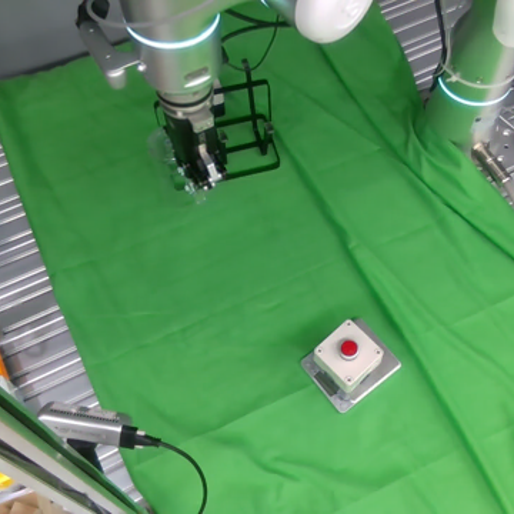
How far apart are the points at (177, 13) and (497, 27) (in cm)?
49.5
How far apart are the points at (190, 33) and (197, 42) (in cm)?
2.0
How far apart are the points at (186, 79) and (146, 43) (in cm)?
5.8
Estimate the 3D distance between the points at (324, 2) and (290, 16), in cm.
4.5
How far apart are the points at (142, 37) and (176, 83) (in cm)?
6.4
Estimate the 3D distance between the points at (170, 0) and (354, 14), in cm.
18.0
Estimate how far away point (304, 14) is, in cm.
62.8
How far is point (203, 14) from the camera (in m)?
0.667
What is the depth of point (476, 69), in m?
1.012
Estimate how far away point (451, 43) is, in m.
1.024
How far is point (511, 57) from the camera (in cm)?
99.4
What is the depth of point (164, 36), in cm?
66.9
